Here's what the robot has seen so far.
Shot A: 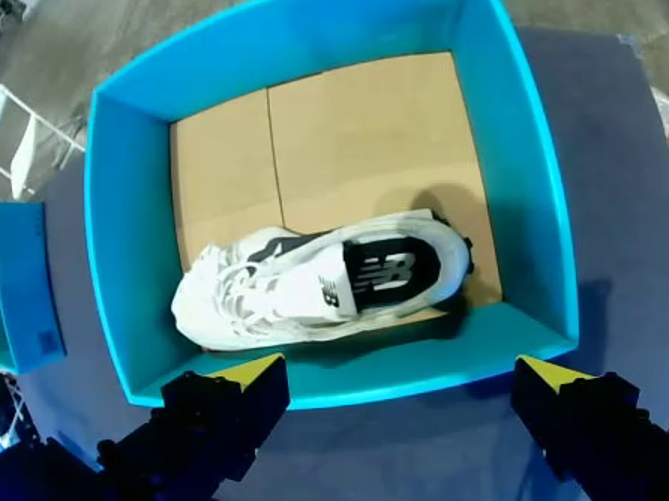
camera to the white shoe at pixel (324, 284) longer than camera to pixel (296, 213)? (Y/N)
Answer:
N
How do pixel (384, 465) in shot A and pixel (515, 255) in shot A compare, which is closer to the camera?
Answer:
pixel (515, 255) in shot A
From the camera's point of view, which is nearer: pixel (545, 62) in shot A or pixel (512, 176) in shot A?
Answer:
pixel (512, 176) in shot A
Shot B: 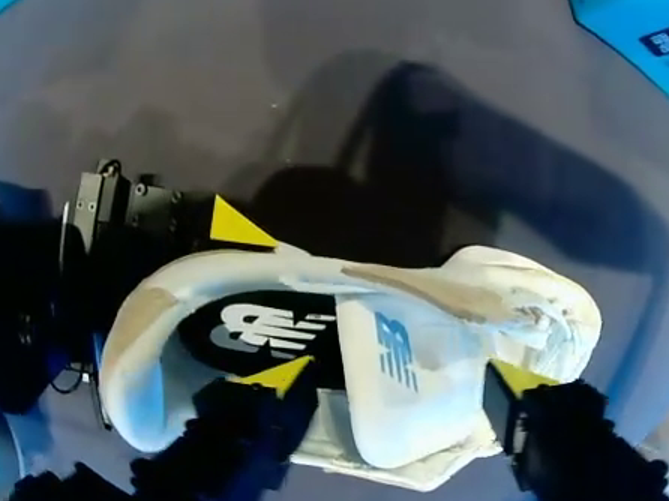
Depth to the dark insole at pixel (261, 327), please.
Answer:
0.147 m
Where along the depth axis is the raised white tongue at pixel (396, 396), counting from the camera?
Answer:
0.091 m
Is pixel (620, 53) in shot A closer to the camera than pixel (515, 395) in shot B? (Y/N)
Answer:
N
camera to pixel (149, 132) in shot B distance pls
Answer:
0.168 m
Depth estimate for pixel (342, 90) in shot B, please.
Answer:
0.182 m
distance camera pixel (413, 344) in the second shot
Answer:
0.102 m
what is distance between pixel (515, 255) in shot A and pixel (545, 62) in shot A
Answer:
0.258 m
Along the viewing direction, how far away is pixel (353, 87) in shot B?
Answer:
0.183 m
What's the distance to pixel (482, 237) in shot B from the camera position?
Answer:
0.205 m
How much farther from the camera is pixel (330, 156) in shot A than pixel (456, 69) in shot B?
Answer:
0.129 m
